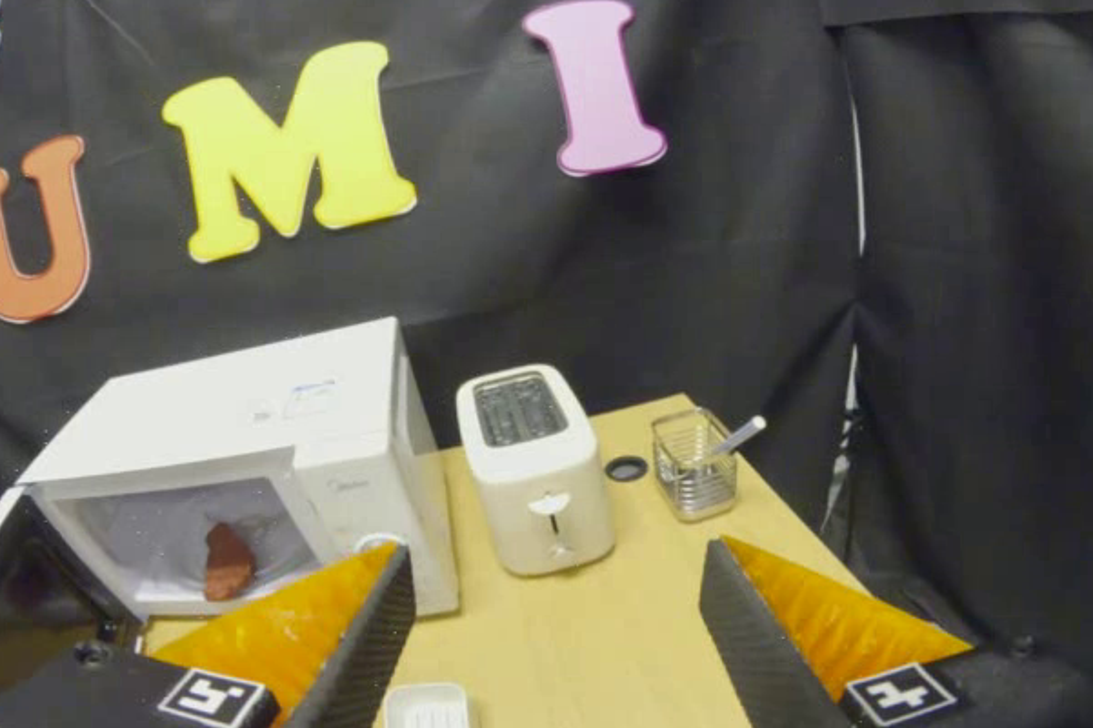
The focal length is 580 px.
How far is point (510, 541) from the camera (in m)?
0.532
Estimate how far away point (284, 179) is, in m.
0.777
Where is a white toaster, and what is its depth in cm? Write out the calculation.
Position in the image: (531, 446)
Opposite edges: (477, 485), (596, 451)
Apparent span = √((596 - 477)² + (485 - 451)²) = 124 px
Real span ≈ 11.5 cm
Depth = focal length · real span / apparent span = 580 · 11.5 / 124 = 53.8 cm
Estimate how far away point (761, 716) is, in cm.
8.5
